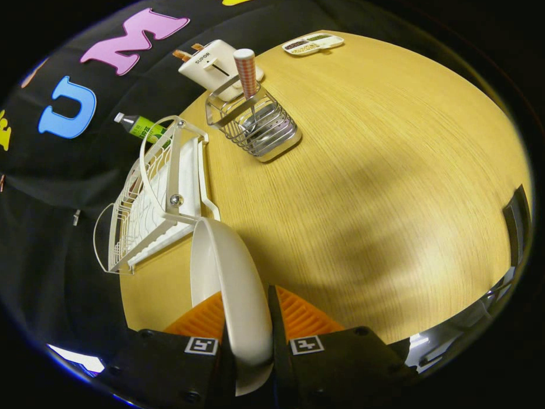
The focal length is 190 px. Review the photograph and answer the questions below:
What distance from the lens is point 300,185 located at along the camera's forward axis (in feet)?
0.709

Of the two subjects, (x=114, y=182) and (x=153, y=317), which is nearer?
(x=153, y=317)

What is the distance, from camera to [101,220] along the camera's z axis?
772 mm

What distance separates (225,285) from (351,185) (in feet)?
0.511

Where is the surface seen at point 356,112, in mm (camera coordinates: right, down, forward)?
(108, -133, 199)

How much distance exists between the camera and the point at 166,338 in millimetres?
55

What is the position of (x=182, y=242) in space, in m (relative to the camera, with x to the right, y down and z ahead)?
(-0.159, 0.077, 0.309)

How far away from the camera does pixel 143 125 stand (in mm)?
390

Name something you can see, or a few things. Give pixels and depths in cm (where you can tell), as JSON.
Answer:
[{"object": "pale wood-grain worktop", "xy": [391, 187], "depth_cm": 15.6}, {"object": "spoon", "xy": [246, 72], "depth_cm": 11.3}, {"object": "green tube", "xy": [139, 126], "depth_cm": 38.3}, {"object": "plate", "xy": [234, 287], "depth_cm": 9.3}, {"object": "dish rack", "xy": [157, 196]}, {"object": "basket", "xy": [254, 124], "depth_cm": 19.4}]

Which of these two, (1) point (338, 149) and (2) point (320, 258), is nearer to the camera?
(2) point (320, 258)

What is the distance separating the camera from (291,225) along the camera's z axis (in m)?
0.205

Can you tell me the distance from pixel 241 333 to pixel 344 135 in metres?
0.232

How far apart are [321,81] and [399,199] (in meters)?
0.251

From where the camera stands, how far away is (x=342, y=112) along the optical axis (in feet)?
0.694

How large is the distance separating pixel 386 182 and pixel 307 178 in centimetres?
8.9

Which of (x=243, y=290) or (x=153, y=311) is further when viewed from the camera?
(x=153, y=311)

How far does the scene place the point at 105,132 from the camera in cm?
53.1

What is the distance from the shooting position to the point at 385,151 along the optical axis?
0.168 meters
